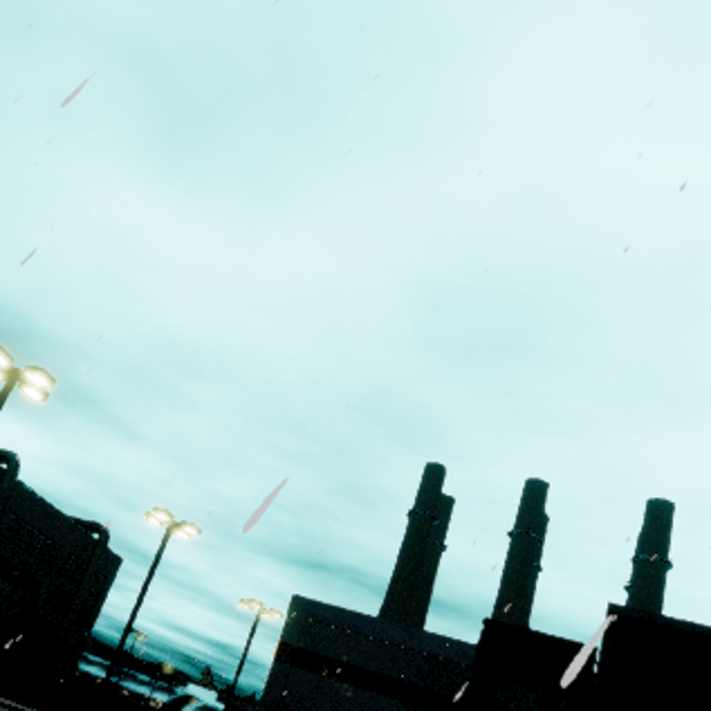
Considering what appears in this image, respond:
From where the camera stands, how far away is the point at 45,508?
53453 millimetres

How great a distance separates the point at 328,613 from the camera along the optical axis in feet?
115

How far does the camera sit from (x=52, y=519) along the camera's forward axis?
178 ft

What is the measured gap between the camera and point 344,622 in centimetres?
3454

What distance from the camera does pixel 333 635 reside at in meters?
34.5

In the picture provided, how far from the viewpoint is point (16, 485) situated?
5011cm
